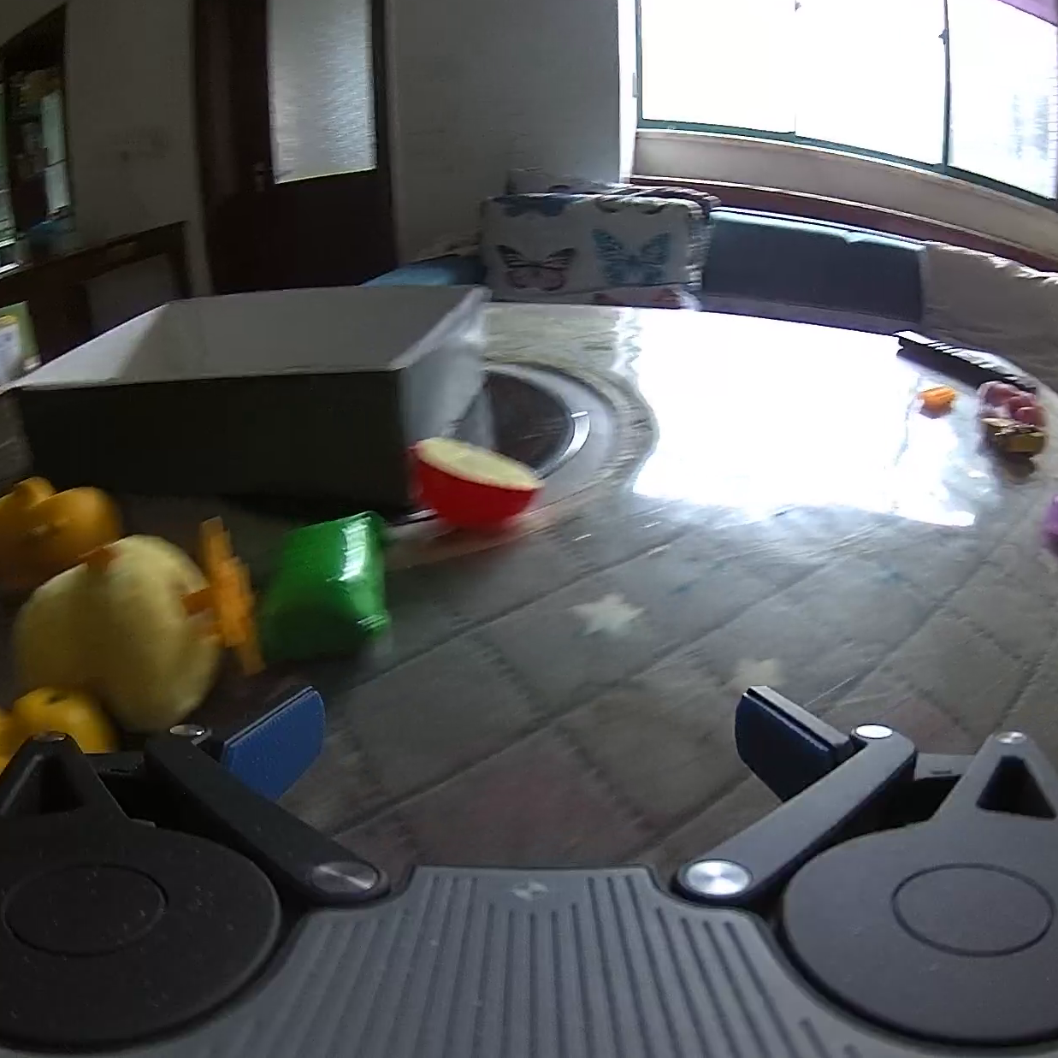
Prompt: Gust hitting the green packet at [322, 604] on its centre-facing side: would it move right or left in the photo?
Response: left

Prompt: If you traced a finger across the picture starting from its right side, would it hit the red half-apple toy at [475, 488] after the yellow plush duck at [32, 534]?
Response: no

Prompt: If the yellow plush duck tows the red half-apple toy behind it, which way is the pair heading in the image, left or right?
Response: left

